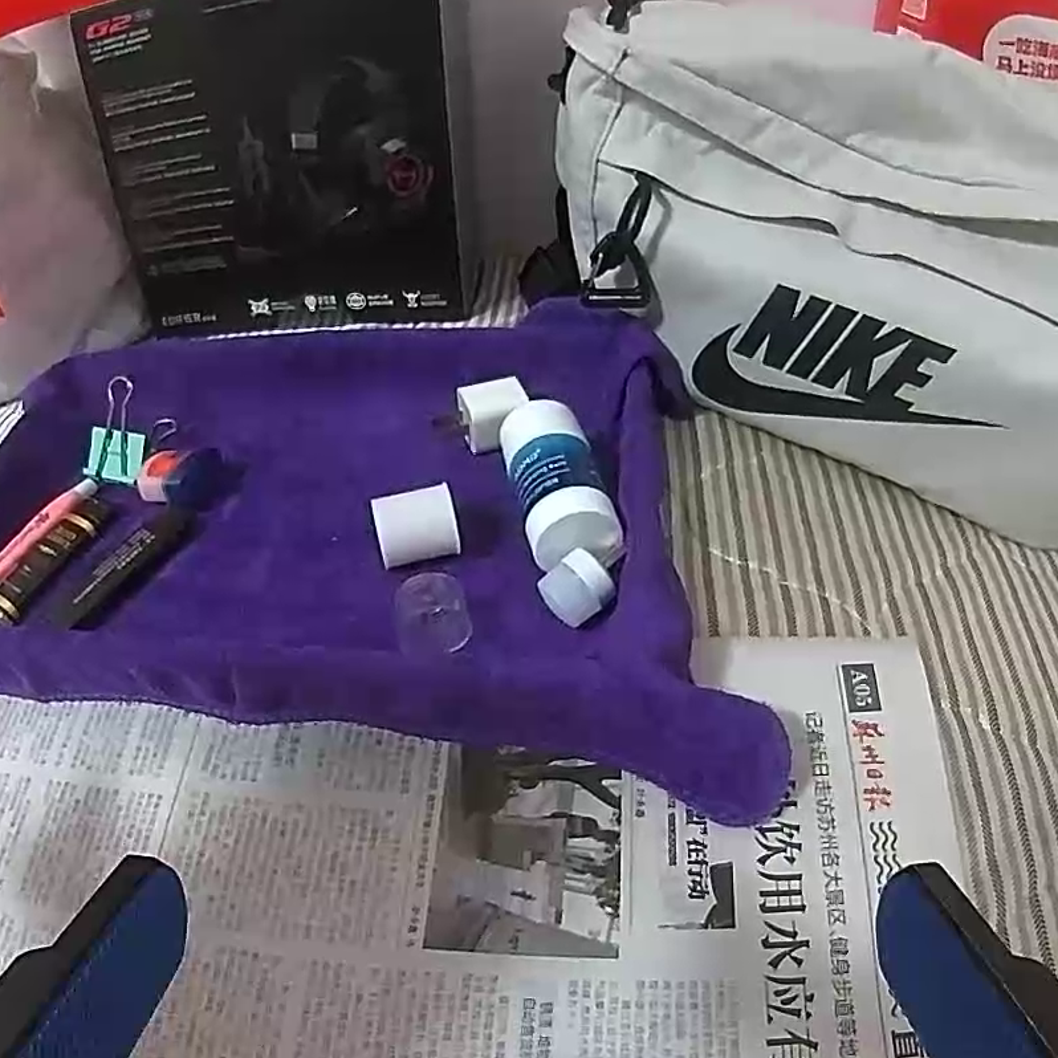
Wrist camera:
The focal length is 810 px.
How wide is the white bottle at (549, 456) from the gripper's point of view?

roughly 3.2 centimetres

